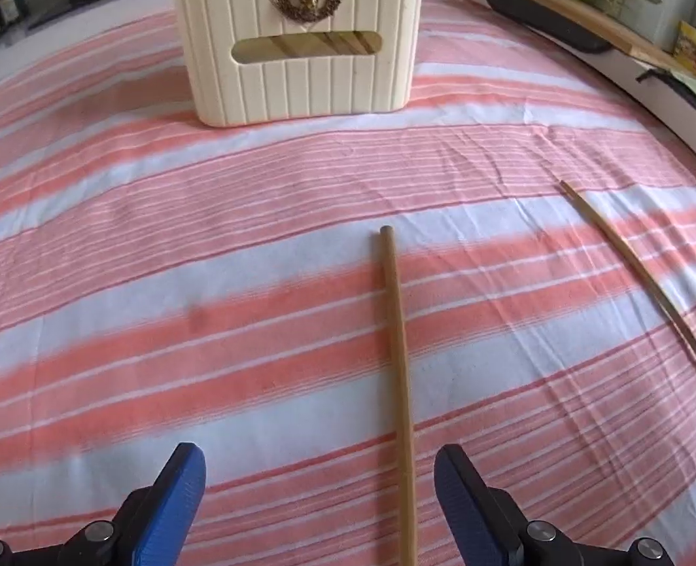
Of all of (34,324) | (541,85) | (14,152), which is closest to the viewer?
(34,324)

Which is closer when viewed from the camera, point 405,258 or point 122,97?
point 405,258

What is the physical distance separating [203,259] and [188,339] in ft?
0.148

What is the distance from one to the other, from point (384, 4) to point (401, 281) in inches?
7.15

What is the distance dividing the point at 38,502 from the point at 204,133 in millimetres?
249

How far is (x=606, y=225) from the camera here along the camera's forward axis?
9.20 inches

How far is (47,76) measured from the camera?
0.382 m

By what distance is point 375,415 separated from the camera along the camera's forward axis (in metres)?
0.148

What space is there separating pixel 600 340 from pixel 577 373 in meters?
0.028

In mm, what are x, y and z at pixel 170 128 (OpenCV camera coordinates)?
(-128, -119, 266)

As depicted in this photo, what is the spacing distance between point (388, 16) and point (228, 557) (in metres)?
0.299

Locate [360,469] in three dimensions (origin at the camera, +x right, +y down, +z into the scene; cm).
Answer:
(0.5, 6.7, 13.5)

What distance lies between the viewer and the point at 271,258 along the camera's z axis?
7.59 inches

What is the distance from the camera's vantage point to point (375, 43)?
0.782ft

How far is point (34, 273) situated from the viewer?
18.3 centimetres

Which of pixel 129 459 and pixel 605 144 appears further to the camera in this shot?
pixel 605 144

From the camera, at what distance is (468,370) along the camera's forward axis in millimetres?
162

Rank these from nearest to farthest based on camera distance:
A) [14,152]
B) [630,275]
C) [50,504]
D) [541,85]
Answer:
[50,504]
[630,275]
[14,152]
[541,85]

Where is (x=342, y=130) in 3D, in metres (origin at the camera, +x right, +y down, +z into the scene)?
(-0.002, -0.104, 0.262)

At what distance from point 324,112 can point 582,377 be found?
235mm

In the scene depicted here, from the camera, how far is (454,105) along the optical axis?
0.993 feet

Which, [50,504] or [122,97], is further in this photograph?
[122,97]

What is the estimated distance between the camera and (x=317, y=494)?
0.422 ft
